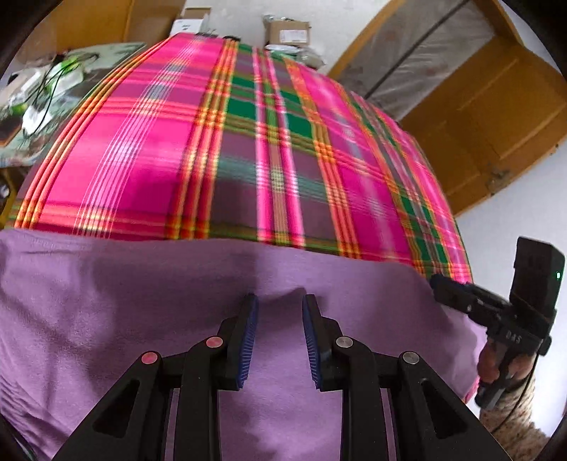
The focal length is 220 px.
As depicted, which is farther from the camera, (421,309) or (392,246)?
(392,246)

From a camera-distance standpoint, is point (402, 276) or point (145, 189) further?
point (402, 276)

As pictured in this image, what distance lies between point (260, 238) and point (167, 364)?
0.114 metres

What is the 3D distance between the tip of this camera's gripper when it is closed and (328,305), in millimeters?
34

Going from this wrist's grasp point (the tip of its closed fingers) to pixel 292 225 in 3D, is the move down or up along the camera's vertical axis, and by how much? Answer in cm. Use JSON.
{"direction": "up", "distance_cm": 5.0}

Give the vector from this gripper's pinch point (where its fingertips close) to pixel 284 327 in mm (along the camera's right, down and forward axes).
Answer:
(1, 15, -5)

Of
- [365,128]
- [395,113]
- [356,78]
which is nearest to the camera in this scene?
[365,128]

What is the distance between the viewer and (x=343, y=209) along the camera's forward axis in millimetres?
221

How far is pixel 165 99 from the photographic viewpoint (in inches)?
6.85

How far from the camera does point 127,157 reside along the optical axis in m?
0.135

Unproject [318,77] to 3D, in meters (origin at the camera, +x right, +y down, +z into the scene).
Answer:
(0.084, -0.390, 0.398)

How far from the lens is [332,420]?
113mm

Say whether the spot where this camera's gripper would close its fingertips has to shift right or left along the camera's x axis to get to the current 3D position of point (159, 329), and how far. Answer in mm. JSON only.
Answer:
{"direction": "left", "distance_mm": 64}

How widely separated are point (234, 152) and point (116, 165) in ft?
0.351

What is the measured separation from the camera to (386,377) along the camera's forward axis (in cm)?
6.1

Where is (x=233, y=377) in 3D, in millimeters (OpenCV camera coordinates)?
(-16, 44, 61)

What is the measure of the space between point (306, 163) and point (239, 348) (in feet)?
0.661

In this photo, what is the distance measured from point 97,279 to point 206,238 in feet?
0.259

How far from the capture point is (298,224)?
18.5 centimetres

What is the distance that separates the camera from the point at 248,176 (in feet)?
0.596

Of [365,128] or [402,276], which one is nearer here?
[402,276]

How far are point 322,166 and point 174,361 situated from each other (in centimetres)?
23.2

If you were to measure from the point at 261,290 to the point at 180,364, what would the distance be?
2.61 inches

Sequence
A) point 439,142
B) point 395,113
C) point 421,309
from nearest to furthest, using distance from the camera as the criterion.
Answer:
point 421,309 → point 439,142 → point 395,113

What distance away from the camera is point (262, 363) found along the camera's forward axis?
11.4 cm

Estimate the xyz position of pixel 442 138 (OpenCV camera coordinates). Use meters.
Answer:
(1.086, -0.713, 1.055)

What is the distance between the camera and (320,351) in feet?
0.234
